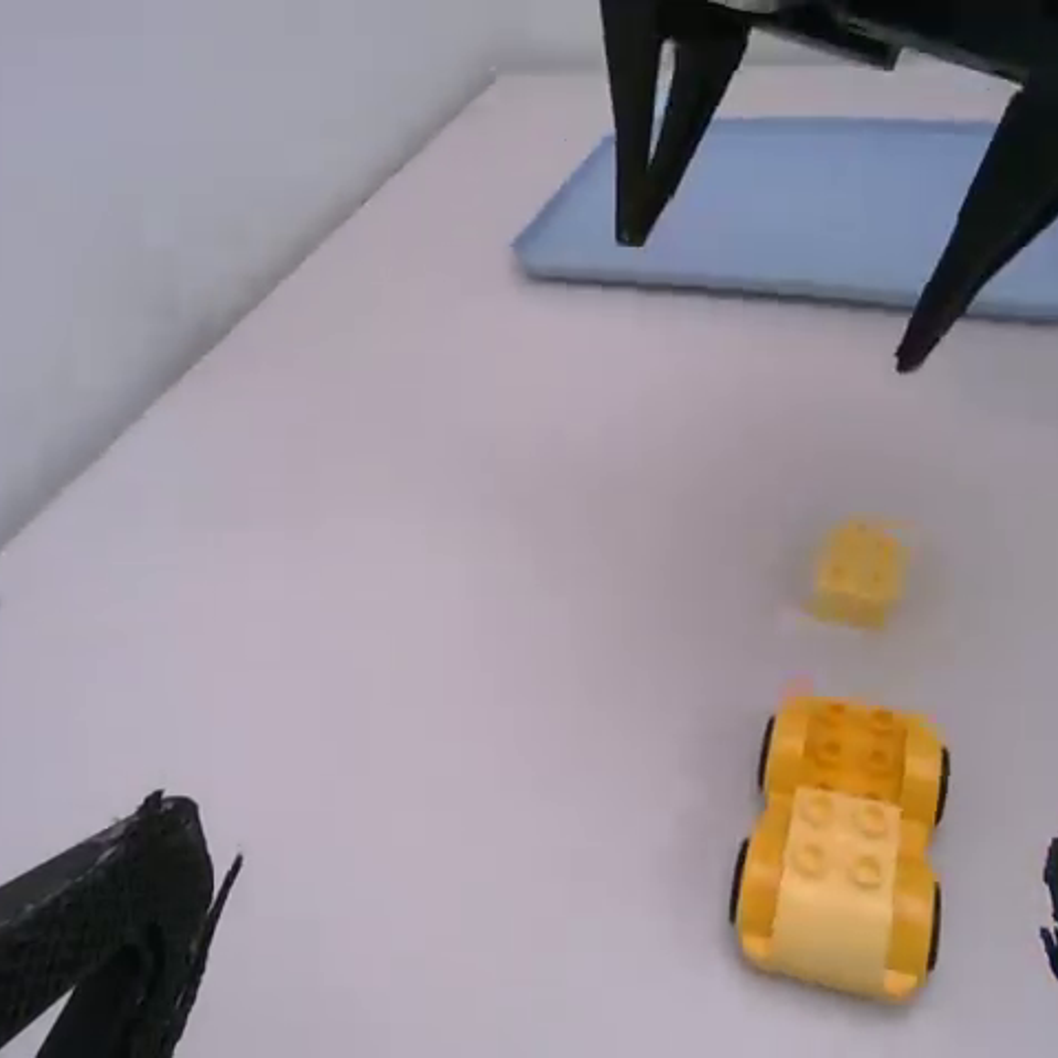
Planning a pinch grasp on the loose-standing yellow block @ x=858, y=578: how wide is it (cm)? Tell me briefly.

Around 3.5 cm across.

